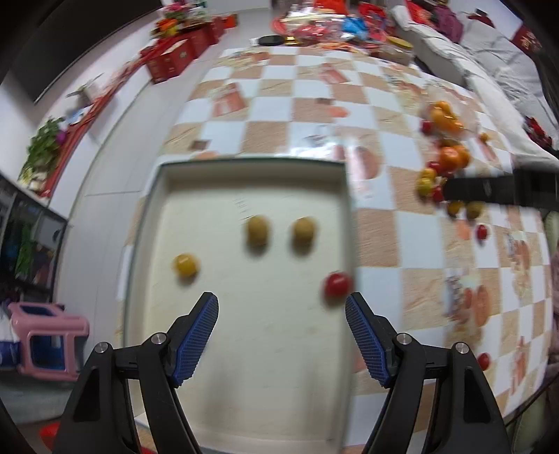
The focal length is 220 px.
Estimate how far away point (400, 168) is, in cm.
24.0
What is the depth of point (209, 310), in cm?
10.1
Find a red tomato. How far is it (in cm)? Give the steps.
Position in the image: (338, 283)
Opposite edges: (337, 271), (337, 297)
Size in pixels = 297 − 271 = 26 px
Physical size ≈ 2.2 cm
Depth = focal length × physical size / size in pixels = 220 × 2.2 / 26 = 18.6 cm
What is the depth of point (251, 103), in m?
0.29
